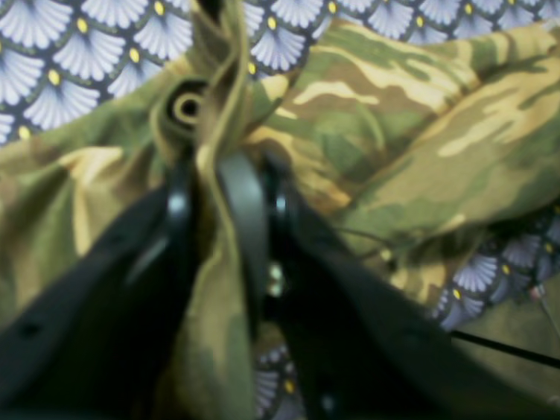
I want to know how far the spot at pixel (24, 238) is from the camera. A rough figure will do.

Around 134 mm.

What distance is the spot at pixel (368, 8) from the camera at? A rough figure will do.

Somewhere near 232 mm.

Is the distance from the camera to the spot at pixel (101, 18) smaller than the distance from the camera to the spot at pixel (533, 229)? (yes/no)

Yes.

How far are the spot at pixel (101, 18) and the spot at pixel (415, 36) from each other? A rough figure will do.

roughly 175 mm

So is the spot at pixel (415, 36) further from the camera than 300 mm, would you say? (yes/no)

No.

